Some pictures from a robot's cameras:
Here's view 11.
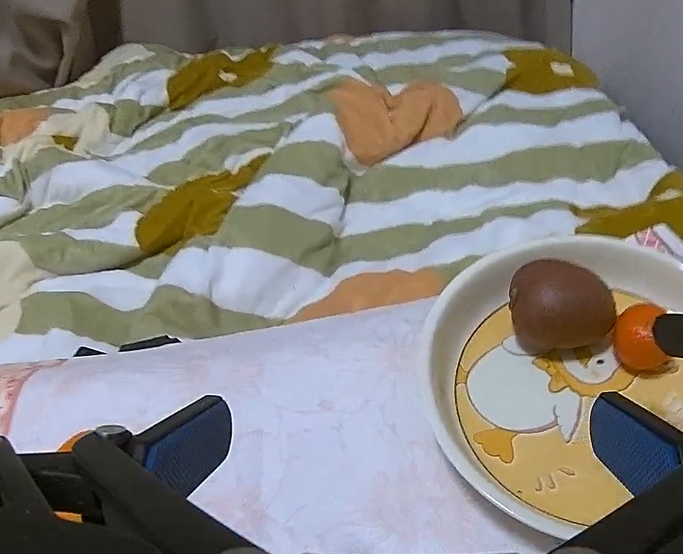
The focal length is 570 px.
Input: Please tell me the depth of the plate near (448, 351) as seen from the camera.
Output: roughly 29.7 centimetres
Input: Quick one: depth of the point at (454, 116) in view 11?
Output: roughly 85.8 centimetres
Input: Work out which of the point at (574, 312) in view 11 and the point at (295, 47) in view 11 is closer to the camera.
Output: the point at (574, 312) in view 11
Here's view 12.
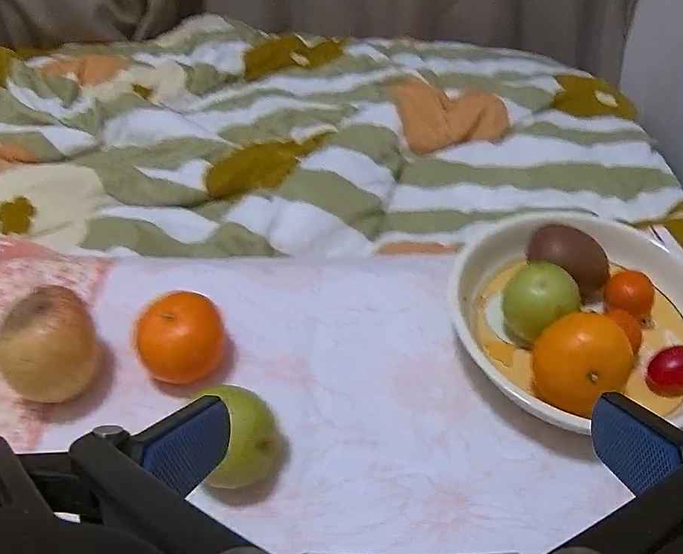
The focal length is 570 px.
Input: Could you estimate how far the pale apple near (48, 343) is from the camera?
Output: roughly 29.2 centimetres
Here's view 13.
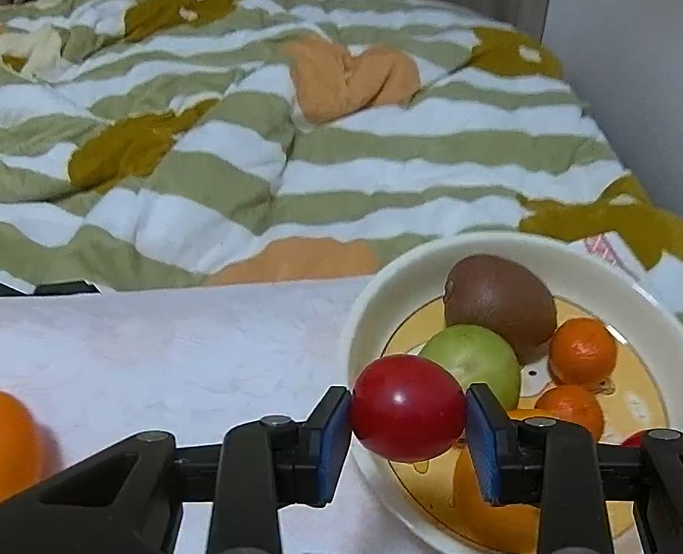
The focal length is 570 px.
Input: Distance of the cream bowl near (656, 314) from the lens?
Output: roughly 28.9 centimetres
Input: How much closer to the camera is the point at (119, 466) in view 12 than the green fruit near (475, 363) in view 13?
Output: 14.6 centimetres
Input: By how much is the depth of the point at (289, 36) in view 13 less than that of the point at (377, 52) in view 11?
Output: 22.8 centimetres
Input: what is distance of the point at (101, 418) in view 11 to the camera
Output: roughly 30.7 centimetres
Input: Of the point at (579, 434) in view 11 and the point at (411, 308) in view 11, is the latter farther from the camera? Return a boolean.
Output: true
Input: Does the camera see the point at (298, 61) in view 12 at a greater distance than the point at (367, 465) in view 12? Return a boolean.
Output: true
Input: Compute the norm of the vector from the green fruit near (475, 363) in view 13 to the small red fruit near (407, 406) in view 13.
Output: roughly 10.4 centimetres
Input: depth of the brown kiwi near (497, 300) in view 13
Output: roughly 27.4 centimetres
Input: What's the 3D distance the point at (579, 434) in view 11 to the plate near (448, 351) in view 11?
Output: roughly 8.3 centimetres
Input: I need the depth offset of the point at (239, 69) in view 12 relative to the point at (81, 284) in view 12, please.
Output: roughly 70.3 centimetres
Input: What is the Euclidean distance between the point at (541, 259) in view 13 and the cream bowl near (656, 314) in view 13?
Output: roughly 7.6 centimetres
